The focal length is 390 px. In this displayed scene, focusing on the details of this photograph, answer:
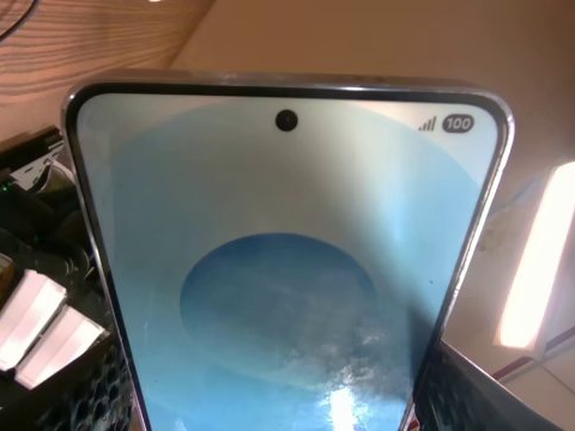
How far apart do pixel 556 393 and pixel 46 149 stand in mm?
2986

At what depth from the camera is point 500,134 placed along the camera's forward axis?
0.062 meters

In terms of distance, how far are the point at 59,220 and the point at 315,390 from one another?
0.425 metres

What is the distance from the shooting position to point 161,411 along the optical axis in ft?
0.306

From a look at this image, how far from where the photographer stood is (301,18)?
0.790m

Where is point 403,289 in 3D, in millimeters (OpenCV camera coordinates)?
(22, 14, 76)

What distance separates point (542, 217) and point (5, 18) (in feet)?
7.494

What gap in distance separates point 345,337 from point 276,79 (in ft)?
0.175

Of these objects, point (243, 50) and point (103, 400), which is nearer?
point (103, 400)

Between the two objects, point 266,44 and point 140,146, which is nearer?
point 140,146

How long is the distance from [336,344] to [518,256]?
232.9 cm

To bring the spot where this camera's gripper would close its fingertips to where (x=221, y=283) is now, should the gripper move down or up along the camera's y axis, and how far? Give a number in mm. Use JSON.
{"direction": "up", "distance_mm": 21}

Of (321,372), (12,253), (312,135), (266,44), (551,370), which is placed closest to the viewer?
(312,135)

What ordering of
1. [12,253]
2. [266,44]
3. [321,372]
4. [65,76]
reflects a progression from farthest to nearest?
[266,44], [65,76], [12,253], [321,372]

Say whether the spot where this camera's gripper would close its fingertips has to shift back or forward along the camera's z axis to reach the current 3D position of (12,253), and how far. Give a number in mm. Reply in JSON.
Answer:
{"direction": "forward", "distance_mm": 313}

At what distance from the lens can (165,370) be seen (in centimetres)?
8.7

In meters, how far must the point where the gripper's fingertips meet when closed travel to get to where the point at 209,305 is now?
0.026

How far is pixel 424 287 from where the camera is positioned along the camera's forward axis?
0.076m

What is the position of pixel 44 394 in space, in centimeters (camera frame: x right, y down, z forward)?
(-3.9, 2.9, 6.1)

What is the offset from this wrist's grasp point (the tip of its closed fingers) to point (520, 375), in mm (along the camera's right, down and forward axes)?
(1476, 978, 2377)

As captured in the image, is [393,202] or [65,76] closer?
[393,202]

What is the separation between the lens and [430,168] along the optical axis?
0.065 m

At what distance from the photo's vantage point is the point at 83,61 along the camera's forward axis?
45.3 cm

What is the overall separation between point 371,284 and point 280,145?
0.107 ft

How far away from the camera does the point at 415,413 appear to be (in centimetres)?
9.0

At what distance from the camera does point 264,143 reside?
63 millimetres

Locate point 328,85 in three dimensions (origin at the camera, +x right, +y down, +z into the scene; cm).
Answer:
(0.6, -2.0, 5.9)
